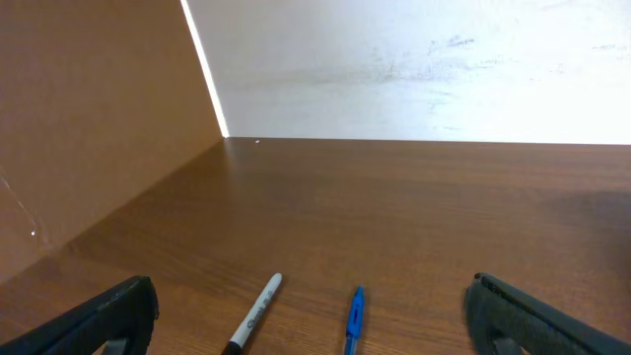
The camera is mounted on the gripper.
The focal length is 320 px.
Question: Keeping the gripper fixed, which way in the image must the blue pen at <353, 324> be moved to line up with it: left or right?
Answer: Left.

Question: which way vertically in the image should the gripper go to back away from the white marker at <238, 340>, down or up?
Answer: Up.

Question: Against the blue pen at <353, 324>, is the white marker at <238, 340> positioned right or left in this shot?
Answer: Left.

